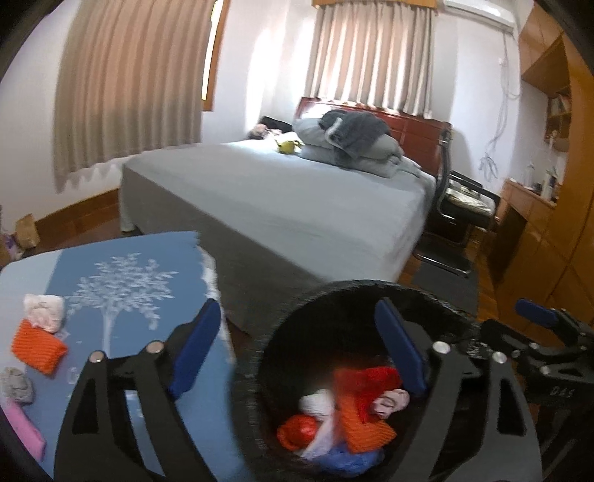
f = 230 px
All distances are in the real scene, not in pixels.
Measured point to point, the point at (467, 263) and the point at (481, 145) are 4 ft apart.
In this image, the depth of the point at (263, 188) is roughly 3 ft.
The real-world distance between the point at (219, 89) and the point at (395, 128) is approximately 6 ft.
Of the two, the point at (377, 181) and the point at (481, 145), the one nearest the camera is the point at (377, 181).
